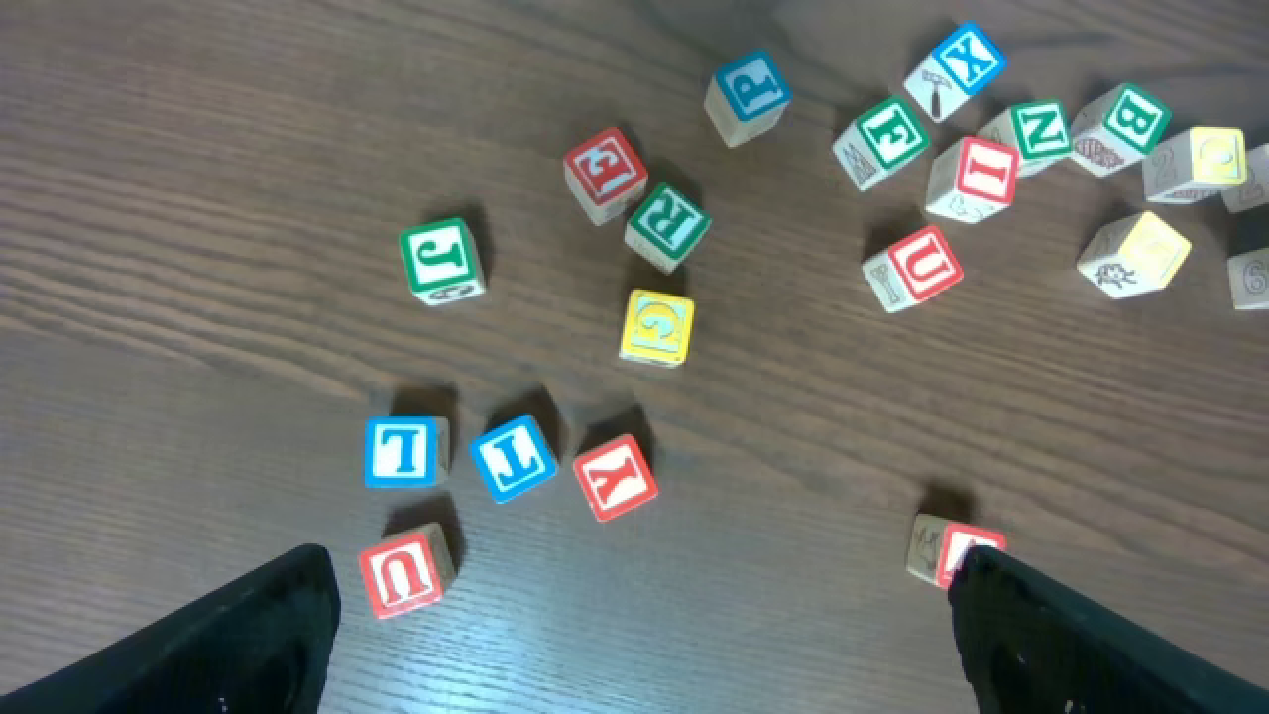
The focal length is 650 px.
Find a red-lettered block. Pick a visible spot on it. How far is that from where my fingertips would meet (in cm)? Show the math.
Where the fingertips would meet: pixel (632, 585), depth ~ 9.5 cm
Red-lettered block: pixel (615, 475), depth ~ 28.7 cm
Forward = object depth - fingertip depth = 28.7 - 9.5 = 19.2 cm
Right of the fingertips ~ -1.0 cm
Down from the fingertips ~ 1.9 cm
Straight-line distance = sqrt(forward**2 + right**2 + down**2) = sqrt(19.2**2 + (-1.0)**2 + 1.9**2) = 19.3 cm
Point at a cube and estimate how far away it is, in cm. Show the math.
Pixel: (962, 66)
Edges: (934, 49), (975, 95)
Apparent size = sqrt((975 - 934)**2 + (95 - 49)**2) = 62 px
True size ~ 3.1 cm
Depth = focal length * true size / apparent size = 650 * 3.1 / 62 = 32.5 cm
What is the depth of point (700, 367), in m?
0.33
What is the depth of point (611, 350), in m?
0.32
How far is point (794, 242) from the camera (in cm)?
33.5
